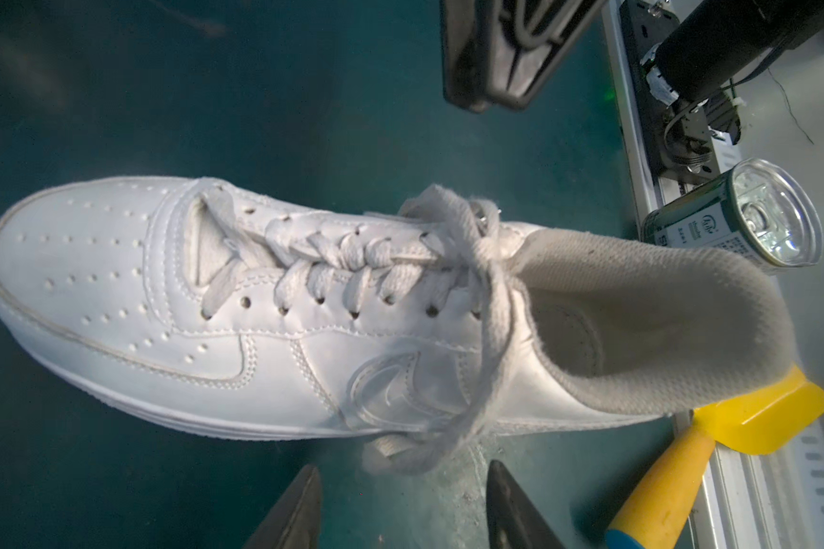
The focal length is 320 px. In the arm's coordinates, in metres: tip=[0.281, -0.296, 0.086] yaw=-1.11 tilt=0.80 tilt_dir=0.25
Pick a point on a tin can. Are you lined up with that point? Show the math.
Tin can: pixel (749, 212)
Where the gripper would land, going straight down: (369, 447)
Offset right in the image ≈ 0.233 m
Offset up in the image ≈ 0.125 m
Image right, in the arm's axes = (cos(yaw), sin(yaw)) = (cos(-1.11), sin(-1.11)) = (0.445, -0.896)
Image up, in the arm's axes = (-sin(yaw), cos(yaw)) = (0.896, 0.445)
Move = offset right · image right + offset up · image up = 0.233 · (0.445, -0.896) + 0.125 · (0.896, 0.445) = (0.216, -0.153) m
Target = tip + move = (0.281, -0.296) + (0.216, -0.153) = (0.497, -0.449) m
Length of the move = √(0.216² + (-0.153)²) = 0.265 m
Lined up (within 0.02 m)? 0.265 ≥ 0.02, so no
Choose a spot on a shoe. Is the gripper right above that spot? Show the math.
Shoe: pixel (244, 315)
Where the gripper would land, going straight down: (369, 447)
Offset right in the image ≈ -0.050 m
Offset up in the image ≈ 0.045 m
Image right, in the arm's axes = (cos(yaw), sin(yaw)) = (cos(-1.11), sin(-1.11)) = (0.445, -0.896)
Image up, in the arm's axes = (-sin(yaw), cos(yaw)) = (0.896, 0.445)
Move = offset right · image right + offset up · image up = -0.050 · (0.445, -0.896) + 0.045 · (0.896, 0.445) = (0.018, 0.065) m
Target = tip + move = (0.281, -0.296) + (0.018, 0.065) = (0.299, -0.231) m
Length of the move = √(0.018² + 0.065²) = 0.067 m
Lined up (within 0.02 m)? 0.067 ≥ 0.02, so no
